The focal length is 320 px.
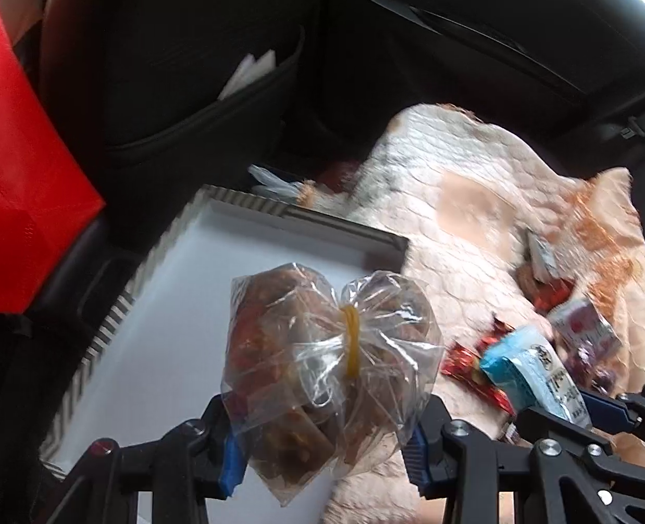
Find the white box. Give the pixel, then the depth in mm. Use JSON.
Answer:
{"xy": [184, 341], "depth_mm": 253}

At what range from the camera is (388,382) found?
79 millimetres

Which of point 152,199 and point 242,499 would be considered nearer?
point 242,499

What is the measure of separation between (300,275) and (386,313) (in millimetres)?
26

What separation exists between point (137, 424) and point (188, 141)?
278mm

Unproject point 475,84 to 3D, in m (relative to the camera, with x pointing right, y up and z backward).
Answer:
(0.310, 0.370, -0.529)

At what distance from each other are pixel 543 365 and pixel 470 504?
117 mm

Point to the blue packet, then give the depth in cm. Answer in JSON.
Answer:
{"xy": [532, 372], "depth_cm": 12.5}

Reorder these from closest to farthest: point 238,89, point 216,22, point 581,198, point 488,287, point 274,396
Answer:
point 274,396 < point 216,22 < point 488,287 < point 238,89 < point 581,198

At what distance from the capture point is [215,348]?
9.94 inches

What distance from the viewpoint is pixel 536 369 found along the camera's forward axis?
0.13m

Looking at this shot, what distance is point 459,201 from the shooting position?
38.6cm

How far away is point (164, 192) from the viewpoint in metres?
0.31

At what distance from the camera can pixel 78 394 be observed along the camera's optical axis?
19.3 centimetres

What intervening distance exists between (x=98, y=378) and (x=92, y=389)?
0.01 meters

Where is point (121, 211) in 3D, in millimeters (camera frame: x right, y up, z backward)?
(-208, 55, -282)

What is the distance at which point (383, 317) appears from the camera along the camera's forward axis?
8.7cm

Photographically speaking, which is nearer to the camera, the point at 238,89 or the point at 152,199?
the point at 152,199

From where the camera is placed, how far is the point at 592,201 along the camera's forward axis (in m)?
0.36
